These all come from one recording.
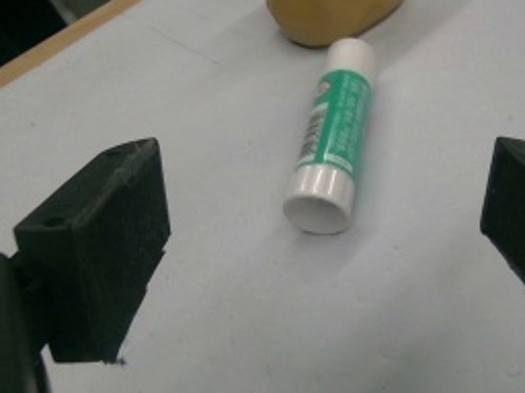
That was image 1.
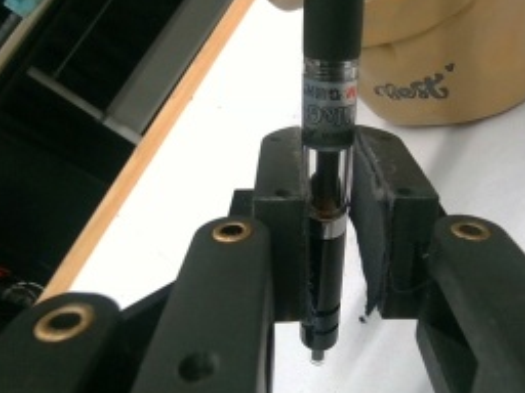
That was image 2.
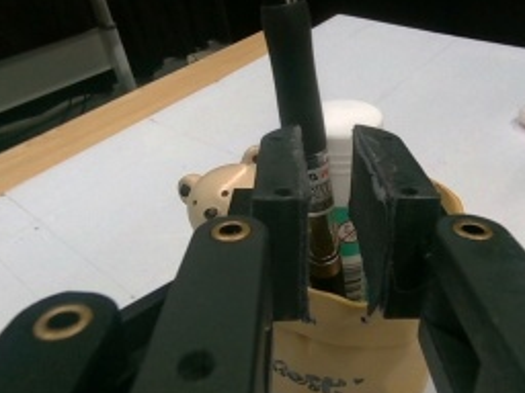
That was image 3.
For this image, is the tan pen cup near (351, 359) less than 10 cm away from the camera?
no
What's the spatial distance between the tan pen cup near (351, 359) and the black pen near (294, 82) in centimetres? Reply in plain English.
It comes to 8.2 cm.
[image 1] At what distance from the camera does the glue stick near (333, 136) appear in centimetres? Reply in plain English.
The glue stick near (333, 136) sits about 17.1 cm away.
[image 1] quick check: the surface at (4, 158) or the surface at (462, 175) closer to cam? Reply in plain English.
The surface at (462, 175) is in front.
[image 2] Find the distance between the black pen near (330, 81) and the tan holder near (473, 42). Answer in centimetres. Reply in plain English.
I get 8.8 cm.
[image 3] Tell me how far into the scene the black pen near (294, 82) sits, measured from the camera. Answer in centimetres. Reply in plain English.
Roughly 10.8 cm.
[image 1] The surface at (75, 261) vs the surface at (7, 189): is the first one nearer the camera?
yes
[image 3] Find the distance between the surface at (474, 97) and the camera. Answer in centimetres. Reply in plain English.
About 34.3 cm.
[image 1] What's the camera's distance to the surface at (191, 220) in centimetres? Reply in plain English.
Close to 20.2 cm.
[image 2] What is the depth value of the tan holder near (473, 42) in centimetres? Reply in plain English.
About 14.9 cm from the camera.
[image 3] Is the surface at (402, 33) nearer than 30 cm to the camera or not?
no
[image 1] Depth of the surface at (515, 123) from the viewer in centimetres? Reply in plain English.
Somewhere near 17.6 cm.
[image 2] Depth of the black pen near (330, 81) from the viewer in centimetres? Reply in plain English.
Looks like 9.1 cm.
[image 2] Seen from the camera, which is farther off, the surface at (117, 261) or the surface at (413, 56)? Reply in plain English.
The farther one is the surface at (117, 261).
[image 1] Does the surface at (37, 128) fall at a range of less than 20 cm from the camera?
no
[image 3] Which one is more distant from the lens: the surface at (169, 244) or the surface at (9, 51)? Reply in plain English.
The farther one is the surface at (9, 51).
